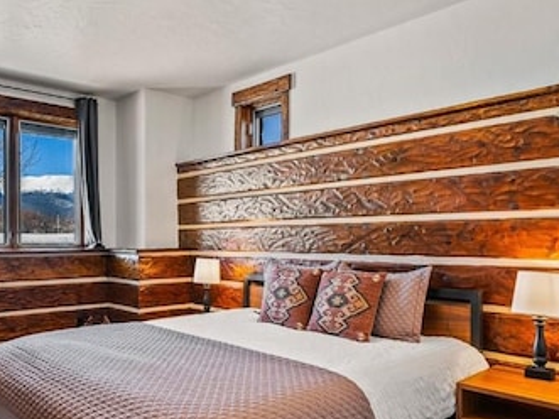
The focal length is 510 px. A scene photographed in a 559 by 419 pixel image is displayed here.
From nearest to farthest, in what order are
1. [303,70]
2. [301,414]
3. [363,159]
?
[301,414], [363,159], [303,70]

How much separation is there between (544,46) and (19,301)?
14.9ft

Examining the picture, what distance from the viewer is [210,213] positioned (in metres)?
5.13

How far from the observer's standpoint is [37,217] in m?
5.04

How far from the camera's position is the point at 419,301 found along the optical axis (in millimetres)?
3166

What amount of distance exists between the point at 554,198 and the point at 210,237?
304 cm

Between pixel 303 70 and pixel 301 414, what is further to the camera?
pixel 303 70

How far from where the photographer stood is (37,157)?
5.10 meters

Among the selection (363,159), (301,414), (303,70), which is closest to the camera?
(301,414)

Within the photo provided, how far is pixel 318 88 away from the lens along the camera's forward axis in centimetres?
447

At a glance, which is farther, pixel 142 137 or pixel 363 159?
pixel 142 137

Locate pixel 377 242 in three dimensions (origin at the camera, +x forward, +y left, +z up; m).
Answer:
(3.77, -0.68, -0.25)

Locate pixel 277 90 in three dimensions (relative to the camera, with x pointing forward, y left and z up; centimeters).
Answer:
(476, 4, 107)

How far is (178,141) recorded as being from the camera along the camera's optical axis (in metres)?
5.54

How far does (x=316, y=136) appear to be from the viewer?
4168 millimetres

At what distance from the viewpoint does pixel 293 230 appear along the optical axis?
4.32 m

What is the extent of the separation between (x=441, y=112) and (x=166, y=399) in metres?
2.54

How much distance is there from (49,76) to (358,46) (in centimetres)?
285

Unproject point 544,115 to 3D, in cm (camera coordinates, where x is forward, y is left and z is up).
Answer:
(310, -144, 50)

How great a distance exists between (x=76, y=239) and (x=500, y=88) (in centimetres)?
417

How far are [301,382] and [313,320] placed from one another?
1152 millimetres

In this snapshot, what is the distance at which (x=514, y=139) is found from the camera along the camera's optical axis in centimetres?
319

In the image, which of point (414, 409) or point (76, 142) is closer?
point (414, 409)
